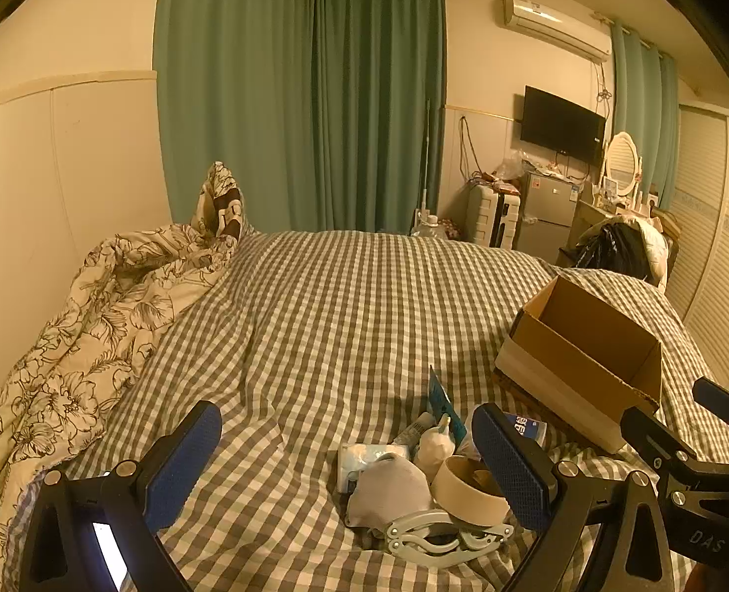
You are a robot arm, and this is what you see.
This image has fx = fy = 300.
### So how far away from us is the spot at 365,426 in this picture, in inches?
Approximately 13.1 in.

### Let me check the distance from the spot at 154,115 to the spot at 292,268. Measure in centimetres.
57.3 cm or so.

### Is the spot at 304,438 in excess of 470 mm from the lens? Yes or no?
no

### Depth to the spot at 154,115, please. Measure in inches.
It's 21.2 in away.

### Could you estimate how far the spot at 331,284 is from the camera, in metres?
0.543 m or so.

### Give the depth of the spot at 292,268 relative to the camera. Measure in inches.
I'd say 23.4 in.

